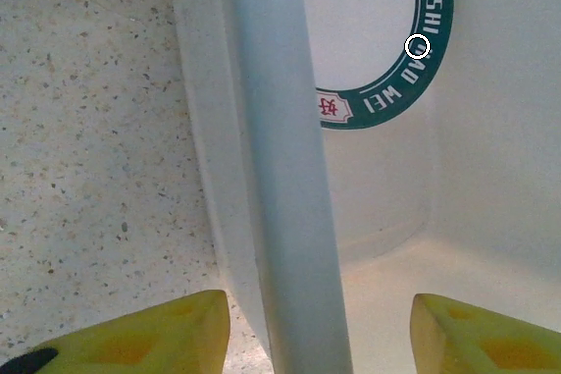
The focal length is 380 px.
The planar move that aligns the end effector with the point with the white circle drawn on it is 6.7 cm right and 3.1 cm up.
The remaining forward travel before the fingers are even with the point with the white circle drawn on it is 21.1 cm.
